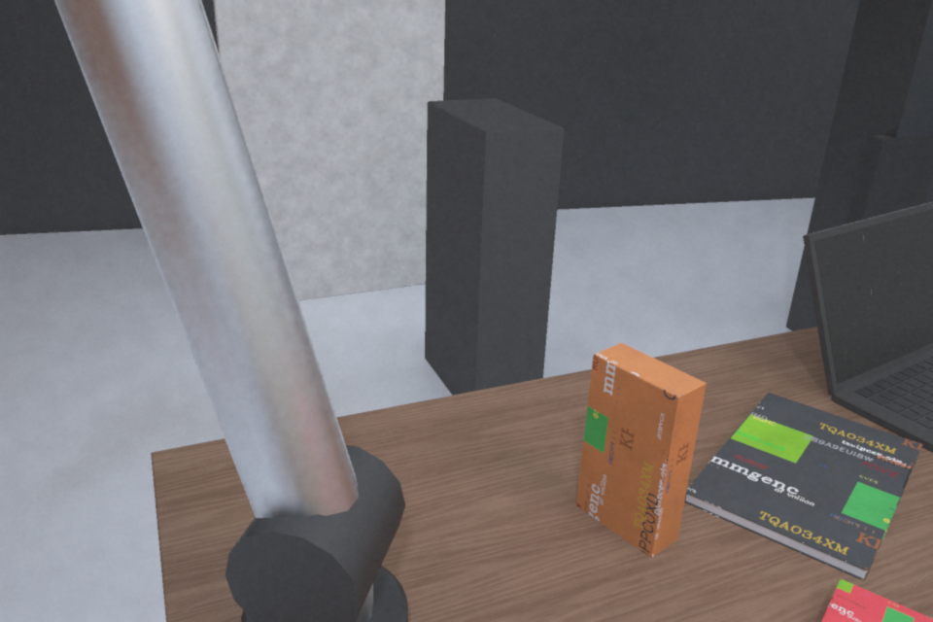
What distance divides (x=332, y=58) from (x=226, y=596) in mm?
2485

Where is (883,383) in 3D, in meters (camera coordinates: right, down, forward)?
(0.508, 0.088, 0.958)

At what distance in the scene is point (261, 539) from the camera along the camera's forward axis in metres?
0.50

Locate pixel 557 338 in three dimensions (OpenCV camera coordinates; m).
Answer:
(0.338, 0.103, 2.930)

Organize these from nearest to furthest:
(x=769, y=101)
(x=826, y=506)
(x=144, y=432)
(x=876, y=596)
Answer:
(x=876, y=596) → (x=826, y=506) → (x=144, y=432) → (x=769, y=101)

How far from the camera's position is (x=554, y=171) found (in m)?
2.14

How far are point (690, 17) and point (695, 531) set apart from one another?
152.71 inches

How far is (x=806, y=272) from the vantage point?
293.9 centimetres

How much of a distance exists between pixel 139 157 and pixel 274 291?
103 mm

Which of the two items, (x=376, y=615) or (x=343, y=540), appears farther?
(x=376, y=615)

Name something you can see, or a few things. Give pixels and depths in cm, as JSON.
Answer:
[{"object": "box", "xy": [639, 446], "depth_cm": 66.6}]

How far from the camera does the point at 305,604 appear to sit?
20.18 inches

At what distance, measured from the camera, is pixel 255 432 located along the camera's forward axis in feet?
1.58

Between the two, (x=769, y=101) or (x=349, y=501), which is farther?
(x=769, y=101)

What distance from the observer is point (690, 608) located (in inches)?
25.13

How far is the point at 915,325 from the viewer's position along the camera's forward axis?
102.5 cm

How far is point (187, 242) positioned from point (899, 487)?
27.68 inches

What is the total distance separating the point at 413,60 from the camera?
9.653 ft
